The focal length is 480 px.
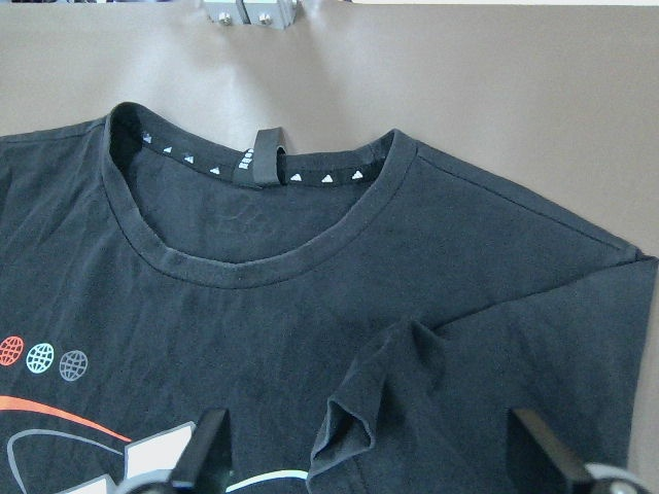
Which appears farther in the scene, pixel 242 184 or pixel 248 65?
pixel 248 65

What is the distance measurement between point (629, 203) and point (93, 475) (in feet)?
1.117

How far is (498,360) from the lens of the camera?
247 millimetres

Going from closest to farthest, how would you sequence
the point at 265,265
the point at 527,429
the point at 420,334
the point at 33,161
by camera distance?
the point at 527,429
the point at 420,334
the point at 265,265
the point at 33,161

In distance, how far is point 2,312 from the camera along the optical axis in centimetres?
31.4

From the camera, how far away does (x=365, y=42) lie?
37.4cm

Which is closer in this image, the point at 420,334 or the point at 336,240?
the point at 420,334

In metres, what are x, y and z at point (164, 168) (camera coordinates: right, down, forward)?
(-0.120, -0.055, 0.342)

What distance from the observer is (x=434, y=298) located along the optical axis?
269 mm

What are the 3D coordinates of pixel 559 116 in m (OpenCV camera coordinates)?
(0.152, -0.086, 0.317)

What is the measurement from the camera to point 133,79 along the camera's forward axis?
0.412m

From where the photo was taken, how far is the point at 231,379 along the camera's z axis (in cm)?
26.7

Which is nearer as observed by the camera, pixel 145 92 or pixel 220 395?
pixel 220 395

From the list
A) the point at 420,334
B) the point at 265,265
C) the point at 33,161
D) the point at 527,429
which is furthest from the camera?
the point at 33,161

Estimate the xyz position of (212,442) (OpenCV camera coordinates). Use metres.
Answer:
(-0.030, 0.049, 0.119)

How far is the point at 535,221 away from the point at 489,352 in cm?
8.5

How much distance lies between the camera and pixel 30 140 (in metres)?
0.369

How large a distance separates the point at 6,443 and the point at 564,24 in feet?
1.495

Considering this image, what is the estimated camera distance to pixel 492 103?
1.082 feet

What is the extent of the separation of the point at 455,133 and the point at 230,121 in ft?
0.558

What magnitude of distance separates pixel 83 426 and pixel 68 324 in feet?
0.216

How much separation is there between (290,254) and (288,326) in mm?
45

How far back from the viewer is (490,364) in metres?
0.246
